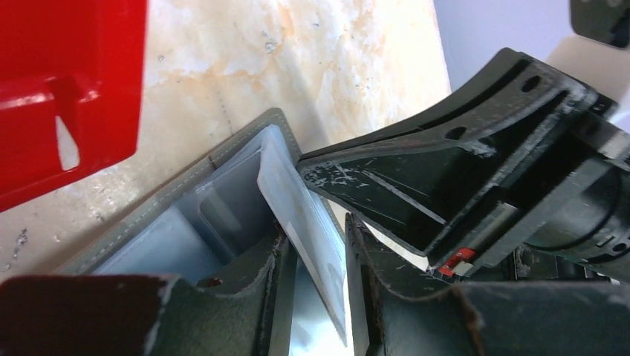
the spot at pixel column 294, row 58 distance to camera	19 centimetres
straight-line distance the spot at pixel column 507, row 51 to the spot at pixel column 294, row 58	11 centimetres
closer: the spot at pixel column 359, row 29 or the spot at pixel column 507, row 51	the spot at pixel column 507, row 51
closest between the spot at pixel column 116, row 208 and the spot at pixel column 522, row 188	the spot at pixel column 116, row 208
